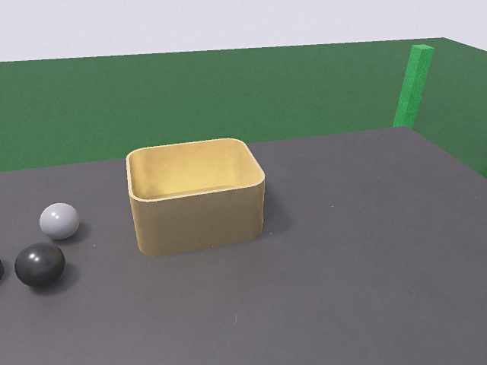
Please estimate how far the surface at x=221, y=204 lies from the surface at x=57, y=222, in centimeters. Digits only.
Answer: 17.5
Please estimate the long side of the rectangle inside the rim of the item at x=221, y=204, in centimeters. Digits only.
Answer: 13.5
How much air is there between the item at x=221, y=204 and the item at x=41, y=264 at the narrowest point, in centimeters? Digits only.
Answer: 7.1
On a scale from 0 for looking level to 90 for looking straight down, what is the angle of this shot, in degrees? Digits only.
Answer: 33
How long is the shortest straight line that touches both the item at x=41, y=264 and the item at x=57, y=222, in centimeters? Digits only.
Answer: 2.7
